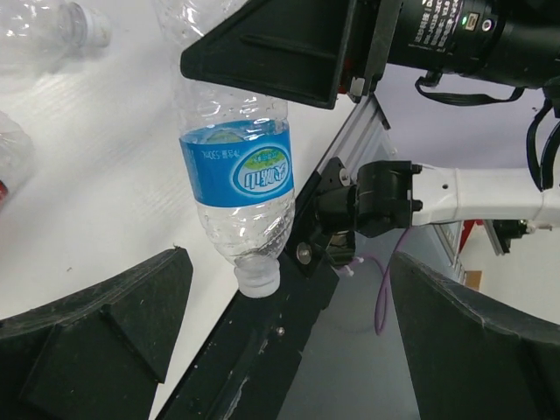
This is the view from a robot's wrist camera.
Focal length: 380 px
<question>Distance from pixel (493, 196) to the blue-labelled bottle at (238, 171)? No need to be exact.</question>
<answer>334 millimetres</answer>
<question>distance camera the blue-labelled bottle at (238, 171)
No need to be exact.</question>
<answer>203 millimetres</answer>
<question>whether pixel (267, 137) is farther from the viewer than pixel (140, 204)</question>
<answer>no</answer>
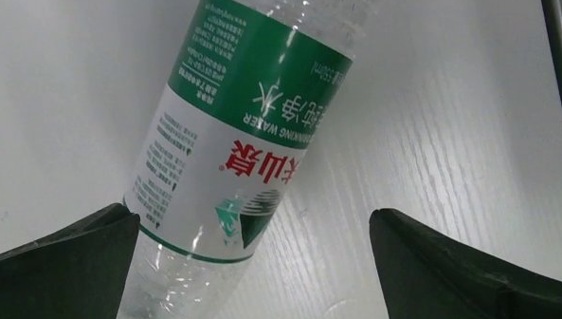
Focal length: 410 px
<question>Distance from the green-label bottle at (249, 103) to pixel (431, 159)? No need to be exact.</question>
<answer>112 millimetres</answer>
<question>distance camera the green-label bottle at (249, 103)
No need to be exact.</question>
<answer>139 millimetres</answer>
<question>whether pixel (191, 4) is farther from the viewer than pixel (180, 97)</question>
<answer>yes</answer>
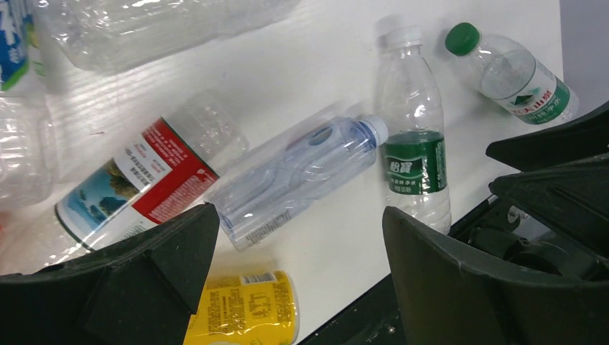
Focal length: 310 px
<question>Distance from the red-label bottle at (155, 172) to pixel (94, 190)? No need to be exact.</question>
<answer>40 millimetres</answer>
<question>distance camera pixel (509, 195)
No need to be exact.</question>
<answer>224 millimetres</answer>
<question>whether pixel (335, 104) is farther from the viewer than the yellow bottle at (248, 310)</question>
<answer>yes</answer>
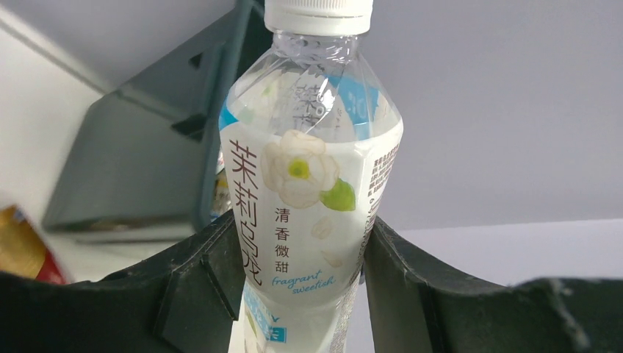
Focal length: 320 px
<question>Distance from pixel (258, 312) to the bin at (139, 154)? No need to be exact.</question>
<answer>254 millimetres</answer>
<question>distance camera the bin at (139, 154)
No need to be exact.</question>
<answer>320 millimetres</answer>
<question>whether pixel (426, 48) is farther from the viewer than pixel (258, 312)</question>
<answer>yes</answer>
